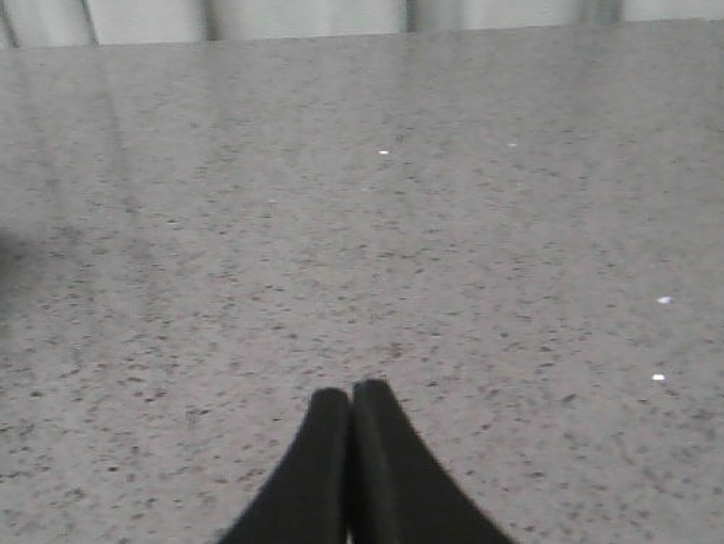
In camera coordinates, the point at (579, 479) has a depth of 22.5 cm.
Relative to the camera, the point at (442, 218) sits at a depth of 34.8 cm.
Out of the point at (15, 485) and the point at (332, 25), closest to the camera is the point at (15, 485).
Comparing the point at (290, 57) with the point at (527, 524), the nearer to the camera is the point at (527, 524).
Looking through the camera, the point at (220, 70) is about 52.8 cm away.
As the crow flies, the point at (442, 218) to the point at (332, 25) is 28.8 cm.
